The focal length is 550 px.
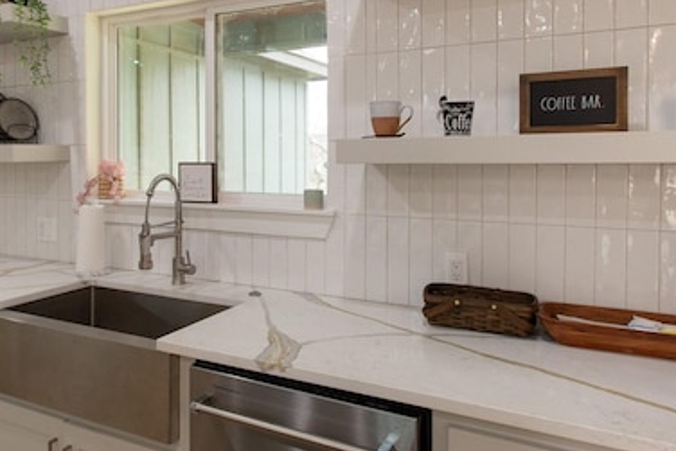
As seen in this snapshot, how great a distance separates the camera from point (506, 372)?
128 cm

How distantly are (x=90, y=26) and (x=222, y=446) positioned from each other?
1829 millimetres

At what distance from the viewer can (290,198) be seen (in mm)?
2094

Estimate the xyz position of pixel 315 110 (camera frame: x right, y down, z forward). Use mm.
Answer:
(-88, -433, 2033)

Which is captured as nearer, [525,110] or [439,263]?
[525,110]

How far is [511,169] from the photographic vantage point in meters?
1.66

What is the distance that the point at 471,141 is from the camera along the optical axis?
4.72 ft

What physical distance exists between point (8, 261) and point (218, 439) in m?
1.63

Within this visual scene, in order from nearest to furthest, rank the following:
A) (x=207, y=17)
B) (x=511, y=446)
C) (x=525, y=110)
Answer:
(x=511, y=446) → (x=525, y=110) → (x=207, y=17)

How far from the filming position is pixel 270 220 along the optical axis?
1980mm

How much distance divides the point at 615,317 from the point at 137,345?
49.3 inches

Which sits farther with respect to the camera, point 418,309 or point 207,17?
point 207,17

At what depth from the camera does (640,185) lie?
1536 mm

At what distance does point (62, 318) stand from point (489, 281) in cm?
150

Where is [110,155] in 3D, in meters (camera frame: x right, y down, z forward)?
(-1.01, -0.31, 2.36)

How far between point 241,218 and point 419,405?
3.55ft

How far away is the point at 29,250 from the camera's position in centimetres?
248

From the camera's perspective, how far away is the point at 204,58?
2184 mm

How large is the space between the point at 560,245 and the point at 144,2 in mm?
1760

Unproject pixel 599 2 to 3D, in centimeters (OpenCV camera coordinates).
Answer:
(70, -61, 152)

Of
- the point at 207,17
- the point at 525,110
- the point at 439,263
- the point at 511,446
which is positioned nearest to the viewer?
the point at 511,446

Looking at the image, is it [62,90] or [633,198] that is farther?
[62,90]

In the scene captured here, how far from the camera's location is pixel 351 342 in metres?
1.45
